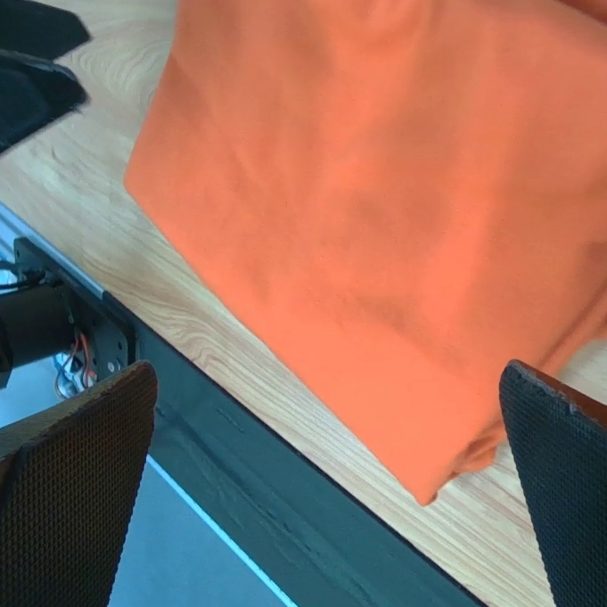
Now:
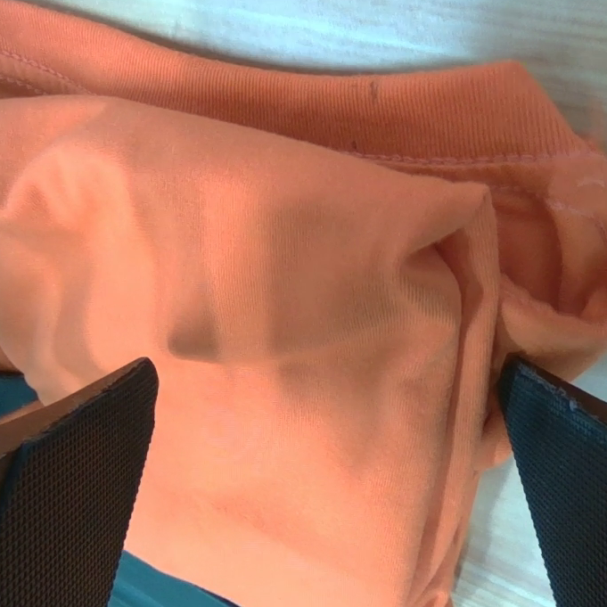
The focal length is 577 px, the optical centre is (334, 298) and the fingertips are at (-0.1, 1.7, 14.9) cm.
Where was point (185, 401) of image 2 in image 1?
[386, 210]
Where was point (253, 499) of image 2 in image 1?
[402, 305]
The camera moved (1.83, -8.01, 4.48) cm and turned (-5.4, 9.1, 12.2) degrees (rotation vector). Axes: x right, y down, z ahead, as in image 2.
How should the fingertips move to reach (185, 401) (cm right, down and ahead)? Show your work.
Match in image 1: (386, 210)
Lens distortion: small
Corrected for the turn = (386, 210) rotated by (5.4, -9.1, -12.2) degrees = (269, 154)
Shift in y = 154 - 401 = -247 px
Pixels from centre = 154 - 298 = -144 px
Depth = (focal length * move down - pixels from centre * move ahead) / shift = (577 * (-8.01) - (-144) * 4.48) / (-247) = (-4621.77 - (-645.12)) / (-247) = -3976.65 / (-247) = 16.1 cm
Right of the camera = (x - centre x) * depth / focal length = (185 - 334) * 16.1 / 577 = -4.2 cm
Down from the camera = (y - centre y) * depth / focal length = (401 - 298) * 16.1 / 577 = 2.9 cm
Offset = (right, down, depth) - fingertips = (-4.2, 2.9, 16.1) - (-0.1, 1.7, 14.9) = (-4.1, 1.2, 1.2) cm
Between the fingers? maybe
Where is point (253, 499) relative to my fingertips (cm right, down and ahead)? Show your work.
Match in image 1: (402, 305)
Lens distortion: small
Corrected for the turn = (402, 305) rotated by (5.4, -9.1, -12.2) degrees = (305, 246)
Shift in y = 246 - 499 = -253 px
Pixels from centre = 246 - 298 = -52 px
Depth = (focal length * move down - pixels from centre * move ahead) / shift = (577 * (-8.01) - (-52) * 4.48) / (-253) = (-4621.77 - (-232.96)) / (-253) = -4388.81 / (-253) = 17.3 cm
Right of the camera = (x - centre x) * depth / focal length = (253 - 334) * 17.3 / 577 = -2.4 cm
Down from the camera = (y - centre y) * depth / focal length = (499 - 298) * 17.3 / 577 = 6.0 cm
Offset = (right, down, depth) - fingertips = (-2.4, 6.0, 17.3) - (-0.1, 1.7, 14.9) = (-2.3, 4.3, 2.4) cm
Between the fingers? no
